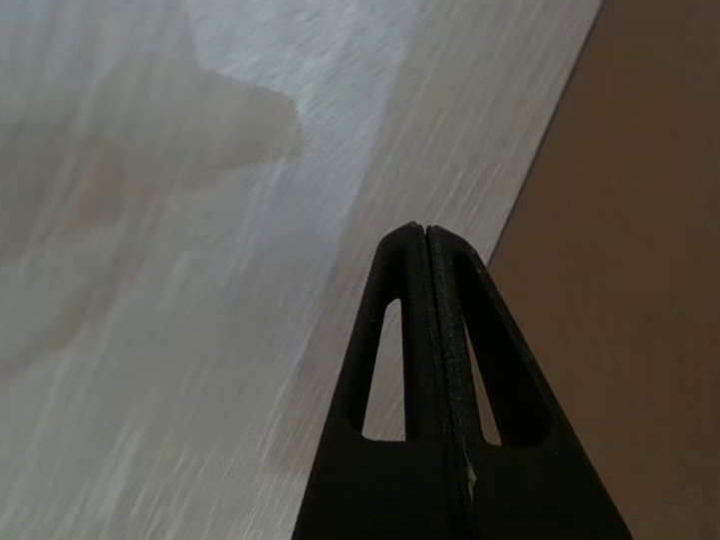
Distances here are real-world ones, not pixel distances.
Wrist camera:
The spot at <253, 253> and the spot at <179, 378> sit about 0.039 meters from each other.
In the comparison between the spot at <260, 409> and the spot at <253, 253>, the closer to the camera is the spot at <253, 253>.
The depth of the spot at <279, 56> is 0.139 meters.
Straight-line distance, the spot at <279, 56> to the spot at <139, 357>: 0.079 meters.
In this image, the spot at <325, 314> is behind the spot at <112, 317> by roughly 0.031 meters.
